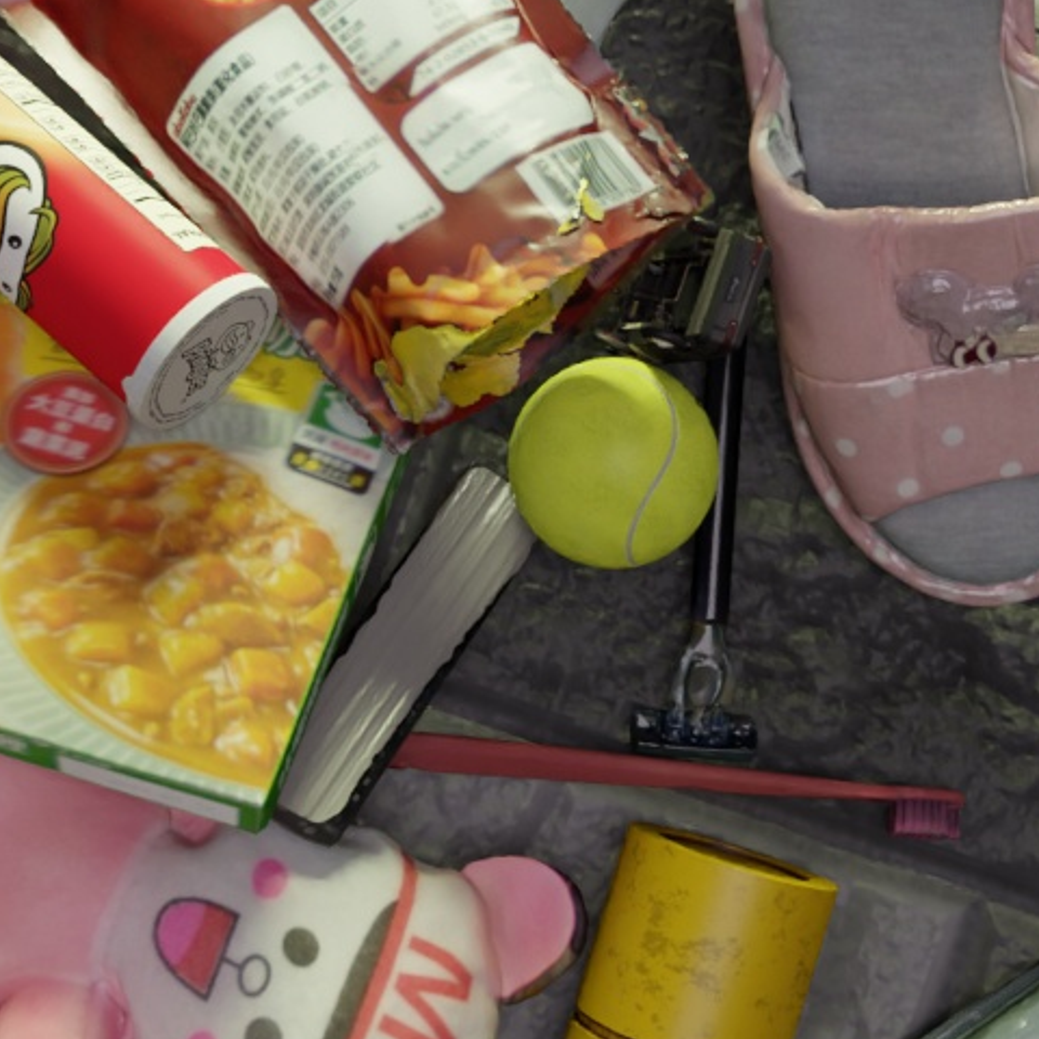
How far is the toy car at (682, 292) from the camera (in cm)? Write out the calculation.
Opposite edges: (597, 321), (754, 320)
Real size across the line of sight ~ 4.8 cm
Size in pixels = sqrt((754 - 597)**2 + (321 - 320)**2) = 157 px
Focal length ~ 1990 px
Distance = focal length * real size / size in pixels = 1990 * 4.8 / 157 = 60.8 cm
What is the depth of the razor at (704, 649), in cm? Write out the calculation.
Opposite edges: (706, 361), (704, 761)
Real size across the line of sight ~ 13.0 cm
Size in pixels = sqrt((706 - 704)**2 + (761 - 361)**2) = 400 px
Distance = focal length * real size / size in pixels = 1990 * 13.0 / 400 = 64.7 cm
